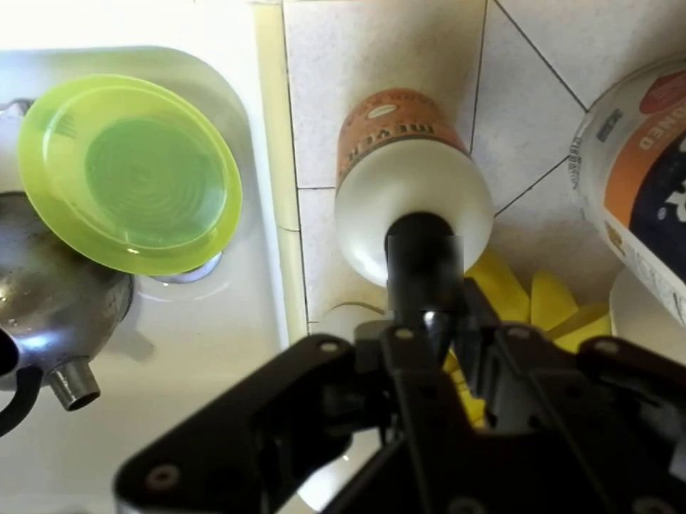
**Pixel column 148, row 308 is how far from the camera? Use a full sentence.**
Pixel column 148, row 308 has a depth from the camera of 23.5 in.

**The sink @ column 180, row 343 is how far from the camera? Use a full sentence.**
The sink @ column 180, row 343 has a depth from the camera of 24.5 in.

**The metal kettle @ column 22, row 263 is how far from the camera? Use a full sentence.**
The metal kettle @ column 22, row 263 has a depth from the camera of 18.9 in.

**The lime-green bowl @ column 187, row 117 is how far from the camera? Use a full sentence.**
The lime-green bowl @ column 187, row 117 has a depth from the camera of 16.7 in.

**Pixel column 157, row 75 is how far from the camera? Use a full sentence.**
Pixel column 157, row 75 has a depth from the camera of 17.7 in.

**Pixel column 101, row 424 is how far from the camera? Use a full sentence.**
Pixel column 101, row 424 has a depth from the camera of 25.1 in.

